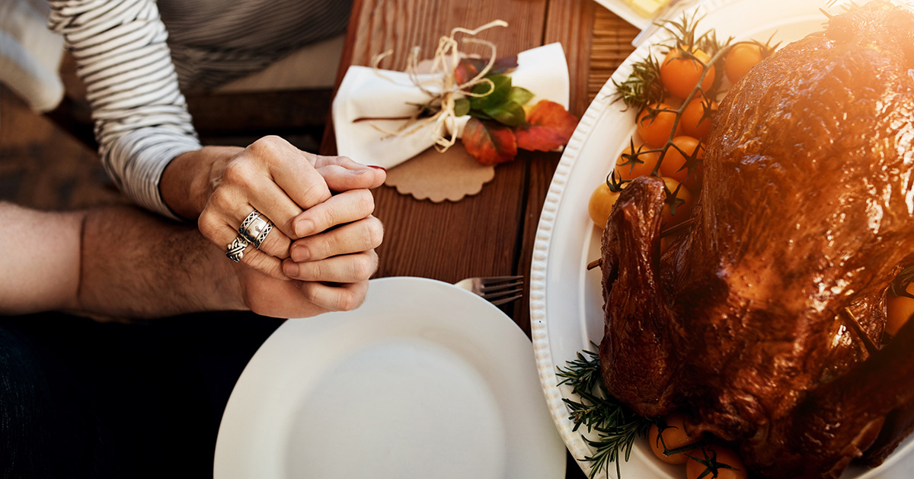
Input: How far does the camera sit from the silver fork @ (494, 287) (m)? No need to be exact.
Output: ~0.47 meters
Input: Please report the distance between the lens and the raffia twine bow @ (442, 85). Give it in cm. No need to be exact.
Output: ~52 centimeters
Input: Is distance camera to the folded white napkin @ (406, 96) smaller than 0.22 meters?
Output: Nope
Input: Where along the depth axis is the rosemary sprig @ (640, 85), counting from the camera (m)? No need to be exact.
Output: ~0.46 meters
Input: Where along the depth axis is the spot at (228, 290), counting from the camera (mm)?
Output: ~496 millimeters
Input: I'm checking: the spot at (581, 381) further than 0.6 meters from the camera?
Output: Nope
